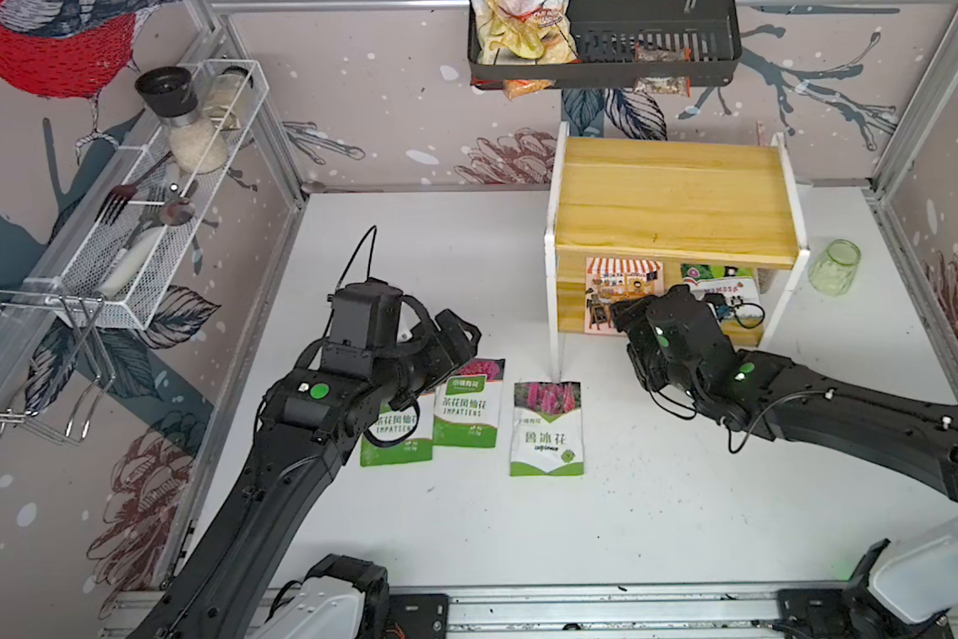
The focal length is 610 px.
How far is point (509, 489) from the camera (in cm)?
86.2
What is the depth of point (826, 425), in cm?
55.1
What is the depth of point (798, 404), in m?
0.573
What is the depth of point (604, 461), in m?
0.880
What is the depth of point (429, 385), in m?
0.692
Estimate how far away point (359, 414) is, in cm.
54.1
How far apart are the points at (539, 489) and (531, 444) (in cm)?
6.2
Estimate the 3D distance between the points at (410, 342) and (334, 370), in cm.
12.3
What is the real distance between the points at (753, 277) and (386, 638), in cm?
65.9
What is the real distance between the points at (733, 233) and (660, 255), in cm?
9.3
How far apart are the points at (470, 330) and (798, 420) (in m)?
0.386
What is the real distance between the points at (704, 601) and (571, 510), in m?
0.198
